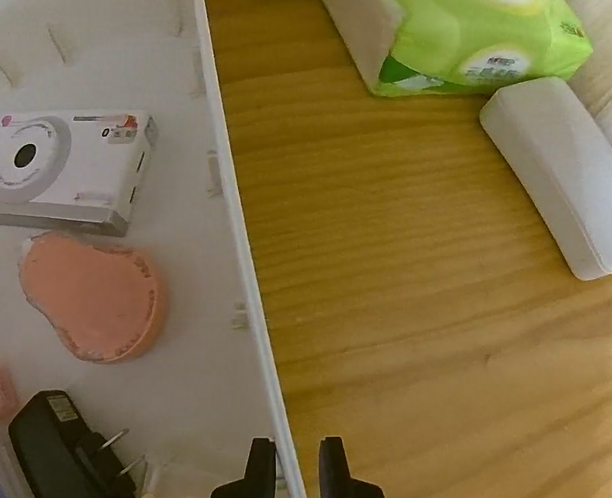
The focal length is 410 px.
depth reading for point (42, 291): 14 centimetres
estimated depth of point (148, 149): 17 centimetres
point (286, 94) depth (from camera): 20 centimetres
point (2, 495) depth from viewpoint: 10 centimetres
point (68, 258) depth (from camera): 15 centimetres
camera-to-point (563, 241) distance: 18 centimetres
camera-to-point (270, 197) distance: 18 centimetres
